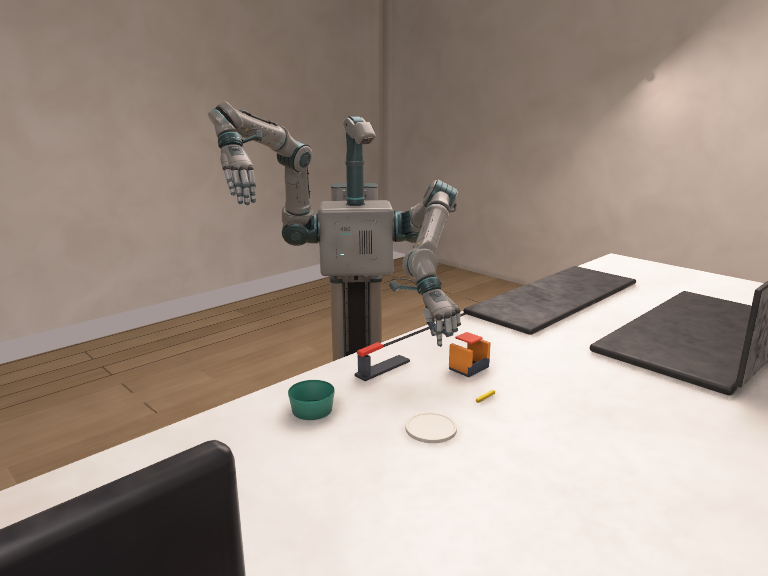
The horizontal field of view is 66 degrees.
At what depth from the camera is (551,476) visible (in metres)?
1.158

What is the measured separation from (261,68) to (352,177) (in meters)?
2.850

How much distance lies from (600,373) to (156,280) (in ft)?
11.445

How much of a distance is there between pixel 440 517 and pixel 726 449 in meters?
0.653

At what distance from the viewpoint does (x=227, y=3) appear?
416.2 centimetres

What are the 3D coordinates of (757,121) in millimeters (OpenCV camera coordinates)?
(2097, -935, 3327)

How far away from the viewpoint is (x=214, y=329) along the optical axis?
12.602 ft

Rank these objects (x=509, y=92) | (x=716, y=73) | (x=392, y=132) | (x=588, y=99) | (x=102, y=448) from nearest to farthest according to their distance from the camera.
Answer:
(x=102, y=448) < (x=716, y=73) < (x=588, y=99) < (x=509, y=92) < (x=392, y=132)

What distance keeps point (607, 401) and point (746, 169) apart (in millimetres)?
2692

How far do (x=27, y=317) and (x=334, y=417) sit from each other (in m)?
3.177

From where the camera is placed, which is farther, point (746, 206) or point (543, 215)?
point (543, 215)

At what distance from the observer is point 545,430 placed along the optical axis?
1314mm

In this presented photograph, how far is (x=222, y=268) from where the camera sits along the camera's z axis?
4.613 metres

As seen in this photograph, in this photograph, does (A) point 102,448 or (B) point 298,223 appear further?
(A) point 102,448

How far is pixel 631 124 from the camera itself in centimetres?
383.0

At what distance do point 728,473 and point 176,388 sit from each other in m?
2.603

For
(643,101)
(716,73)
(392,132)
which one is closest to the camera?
(716,73)

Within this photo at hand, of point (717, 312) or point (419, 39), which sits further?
point (419, 39)

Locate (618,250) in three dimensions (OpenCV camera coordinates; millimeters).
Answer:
(1615, -258, 4081)

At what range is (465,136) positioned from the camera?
15.748 ft

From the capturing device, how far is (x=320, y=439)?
1282mm

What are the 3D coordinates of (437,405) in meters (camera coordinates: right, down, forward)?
(0.128, 0.281, 1.419)

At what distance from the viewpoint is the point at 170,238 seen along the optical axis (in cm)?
426.3
